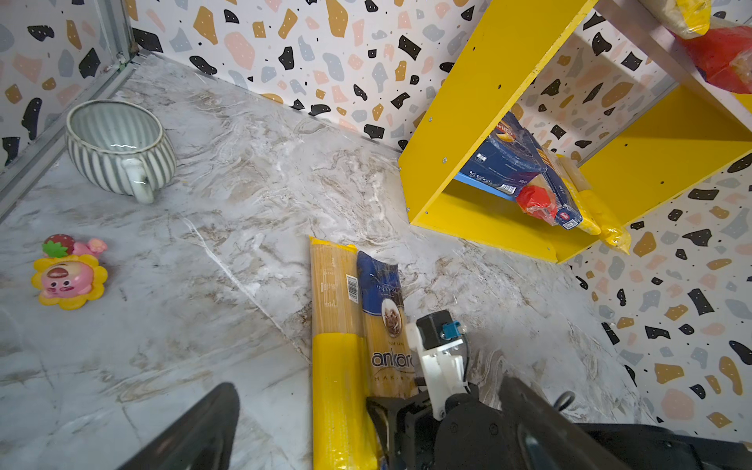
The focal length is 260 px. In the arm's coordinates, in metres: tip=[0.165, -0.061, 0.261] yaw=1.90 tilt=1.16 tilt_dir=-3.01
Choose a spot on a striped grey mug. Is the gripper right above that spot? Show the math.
Striped grey mug: at (134, 154)
Going straight down, the gripper lands at: (265, 443)
Offset right in the picture ≈ -0.212 m
Offset up in the picture ≈ 0.251 m
Picture right, in the arm's axes = (cos(yaw), sin(yaw)) = (cos(1.90), sin(1.90)) = (-0.323, 0.946)
Picture up, in the arm's axes = (-sin(yaw), cos(yaw)) = (-0.946, -0.323)
Move = offset right · picture right + offset up · picture up = -0.212 · (-0.323, 0.946) + 0.251 · (-0.946, -0.323) = (-0.169, -0.282) m
New position = tip + move = (0.165, -0.061) + (-0.169, -0.282) = (-0.004, -0.343) m
Length of the move = √((-0.169)² + (-0.282)²) = 0.329 m
Lined up (within 0.02 m)? 0.329 ≥ 0.02, so no
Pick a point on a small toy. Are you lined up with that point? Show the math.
Small toy: at (69, 278)
Going straight down, the gripper lands at: (265, 443)
Offset right in the picture ≈ -0.215 m
Offset up in the picture ≈ 0.121 m
Picture right, in the arm's axes = (cos(yaw), sin(yaw)) = (cos(1.90), sin(1.90)) = (-0.323, 0.946)
Picture up, in the arm's axes = (-sin(yaw), cos(yaw)) = (-0.946, -0.323)
Move = offset right · picture right + offset up · picture up = -0.215 · (-0.323, 0.946) + 0.121 · (-0.946, -0.323) = (-0.045, -0.242) m
New position = tip + move = (0.165, -0.061) + (-0.045, -0.242) = (0.120, -0.303) m
Length of the move = √((-0.045)² + (-0.242)²) = 0.246 m
Lined up (within 0.02 m)? 0.246 ≥ 0.02, so no
